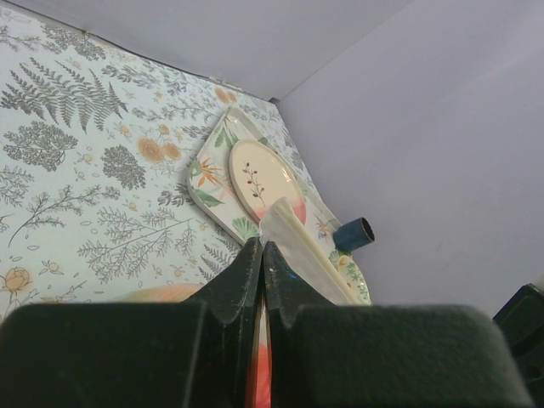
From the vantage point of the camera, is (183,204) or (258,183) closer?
(183,204)

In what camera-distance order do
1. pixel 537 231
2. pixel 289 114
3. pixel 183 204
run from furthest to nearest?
pixel 289 114 > pixel 537 231 > pixel 183 204

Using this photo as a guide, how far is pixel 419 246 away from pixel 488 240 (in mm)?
142

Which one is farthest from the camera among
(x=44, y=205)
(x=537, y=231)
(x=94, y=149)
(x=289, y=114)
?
(x=289, y=114)

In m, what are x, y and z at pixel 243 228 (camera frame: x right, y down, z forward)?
(-0.035, 0.034, 0.536)

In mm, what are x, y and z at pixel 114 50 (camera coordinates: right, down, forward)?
(-226, -234, 494)

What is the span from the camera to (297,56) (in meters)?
0.797

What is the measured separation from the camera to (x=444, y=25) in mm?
742

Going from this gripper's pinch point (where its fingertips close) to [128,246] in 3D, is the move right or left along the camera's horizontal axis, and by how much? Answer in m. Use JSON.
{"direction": "left", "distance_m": 0.149}

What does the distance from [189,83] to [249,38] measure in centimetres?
16.0

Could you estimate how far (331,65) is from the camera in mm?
878

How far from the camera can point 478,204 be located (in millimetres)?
732

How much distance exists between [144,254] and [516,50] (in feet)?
2.673

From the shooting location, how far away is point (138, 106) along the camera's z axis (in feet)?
1.571

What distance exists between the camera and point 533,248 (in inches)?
27.09

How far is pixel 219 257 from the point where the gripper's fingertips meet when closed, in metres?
0.331

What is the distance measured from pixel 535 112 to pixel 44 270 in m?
0.872

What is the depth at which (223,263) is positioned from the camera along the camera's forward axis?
47.0 centimetres

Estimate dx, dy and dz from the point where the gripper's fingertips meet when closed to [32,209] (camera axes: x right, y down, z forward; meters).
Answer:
(-0.213, -0.016, 0.154)

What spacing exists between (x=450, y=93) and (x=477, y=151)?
0.145m

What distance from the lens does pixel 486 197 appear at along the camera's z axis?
0.723 meters

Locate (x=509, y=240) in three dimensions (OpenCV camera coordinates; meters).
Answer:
(0.525, 0.073, 0.708)

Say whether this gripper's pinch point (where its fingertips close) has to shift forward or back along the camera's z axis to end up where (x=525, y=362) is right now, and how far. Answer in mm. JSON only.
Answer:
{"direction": "forward", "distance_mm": 109}

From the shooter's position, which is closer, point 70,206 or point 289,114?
point 70,206

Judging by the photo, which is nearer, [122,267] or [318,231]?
[122,267]

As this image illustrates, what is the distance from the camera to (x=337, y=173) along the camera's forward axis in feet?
2.915

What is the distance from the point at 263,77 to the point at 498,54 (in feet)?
1.681
